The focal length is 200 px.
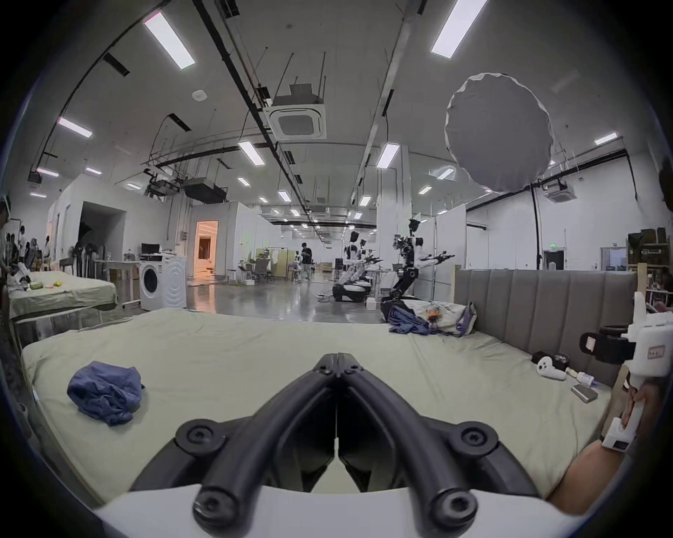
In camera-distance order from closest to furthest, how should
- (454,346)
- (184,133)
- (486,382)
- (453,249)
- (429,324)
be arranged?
1. (486,382)
2. (454,346)
3. (429,324)
4. (453,249)
5. (184,133)

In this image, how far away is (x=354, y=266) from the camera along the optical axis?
438.0cm

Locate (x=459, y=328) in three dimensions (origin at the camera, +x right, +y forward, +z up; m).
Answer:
(0.639, 0.890, -0.305)

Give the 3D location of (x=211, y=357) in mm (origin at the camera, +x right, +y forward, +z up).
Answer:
(-429, 551, -300)

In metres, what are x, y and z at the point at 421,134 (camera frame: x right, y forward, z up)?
(2.759, 5.111, 4.405)

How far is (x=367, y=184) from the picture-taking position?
7.14 metres

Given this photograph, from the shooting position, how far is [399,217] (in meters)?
6.19

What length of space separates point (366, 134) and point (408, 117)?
1.54 m

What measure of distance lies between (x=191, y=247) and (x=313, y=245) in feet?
15.56

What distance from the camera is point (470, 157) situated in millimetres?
1059

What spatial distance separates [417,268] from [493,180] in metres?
1.69

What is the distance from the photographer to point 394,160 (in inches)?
244.58

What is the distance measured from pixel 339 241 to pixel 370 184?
2523 millimetres

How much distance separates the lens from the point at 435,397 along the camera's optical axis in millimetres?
409

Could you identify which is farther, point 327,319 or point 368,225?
point 368,225

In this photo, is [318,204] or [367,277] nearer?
[367,277]

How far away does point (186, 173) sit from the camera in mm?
5492

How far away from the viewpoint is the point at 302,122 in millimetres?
2851

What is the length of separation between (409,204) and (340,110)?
3.69 metres

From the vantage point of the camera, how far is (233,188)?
682.3 centimetres

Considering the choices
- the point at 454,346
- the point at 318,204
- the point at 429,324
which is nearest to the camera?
the point at 454,346

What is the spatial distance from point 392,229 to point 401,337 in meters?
5.76

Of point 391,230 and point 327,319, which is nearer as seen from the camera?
point 327,319
